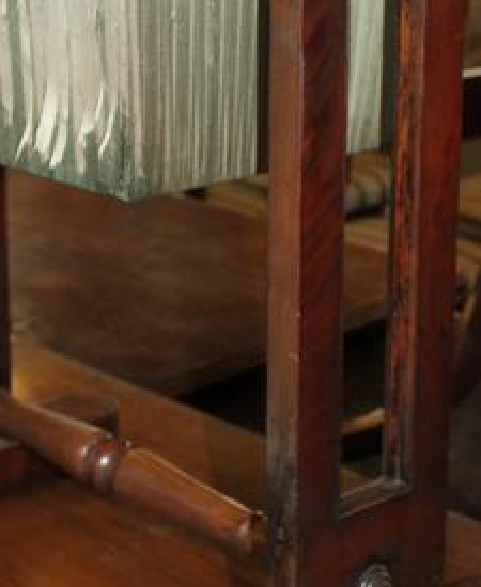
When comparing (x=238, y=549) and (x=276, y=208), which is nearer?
(x=276, y=208)

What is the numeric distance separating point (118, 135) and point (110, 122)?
1cm

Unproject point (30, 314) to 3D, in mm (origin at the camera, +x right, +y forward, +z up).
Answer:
(-265, 2104, -27)

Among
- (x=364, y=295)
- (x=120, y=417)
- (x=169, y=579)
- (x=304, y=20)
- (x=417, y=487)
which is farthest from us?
(x=364, y=295)

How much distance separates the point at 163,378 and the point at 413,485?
0.84 metres

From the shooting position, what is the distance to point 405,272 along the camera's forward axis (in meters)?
1.06

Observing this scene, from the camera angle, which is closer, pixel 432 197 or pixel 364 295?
pixel 432 197

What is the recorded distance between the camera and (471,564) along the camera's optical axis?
1368mm

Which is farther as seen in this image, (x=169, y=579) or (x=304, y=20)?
(x=169, y=579)

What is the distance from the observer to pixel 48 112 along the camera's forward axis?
1.08 m

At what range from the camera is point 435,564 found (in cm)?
113

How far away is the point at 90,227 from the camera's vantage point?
8.20ft

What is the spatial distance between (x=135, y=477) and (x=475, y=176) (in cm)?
267

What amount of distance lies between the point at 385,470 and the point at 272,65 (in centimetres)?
30

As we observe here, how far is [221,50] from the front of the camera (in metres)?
1.05

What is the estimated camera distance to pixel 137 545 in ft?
4.62

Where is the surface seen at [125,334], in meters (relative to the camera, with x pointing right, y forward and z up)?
(-0.14, 2.05, -0.05)

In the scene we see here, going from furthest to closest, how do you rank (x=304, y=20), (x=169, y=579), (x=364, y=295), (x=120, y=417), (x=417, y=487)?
(x=364, y=295), (x=120, y=417), (x=169, y=579), (x=417, y=487), (x=304, y=20)

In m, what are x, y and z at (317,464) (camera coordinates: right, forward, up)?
(0.05, 1.02, -0.10)

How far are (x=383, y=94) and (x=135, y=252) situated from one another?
1.26 meters

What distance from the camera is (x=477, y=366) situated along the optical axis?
1770 millimetres

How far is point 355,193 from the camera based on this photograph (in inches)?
131

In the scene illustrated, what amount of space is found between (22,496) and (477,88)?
1204mm
